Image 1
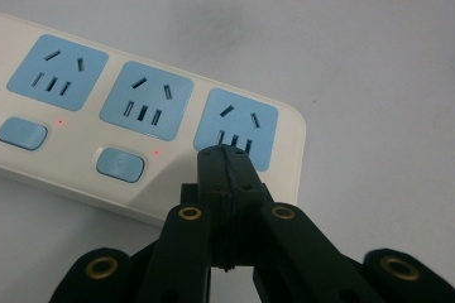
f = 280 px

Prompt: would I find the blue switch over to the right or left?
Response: left

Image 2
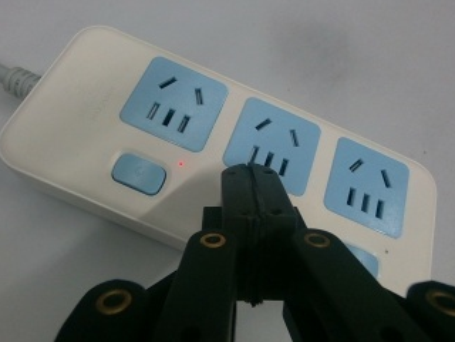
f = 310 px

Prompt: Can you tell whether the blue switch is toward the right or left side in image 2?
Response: left

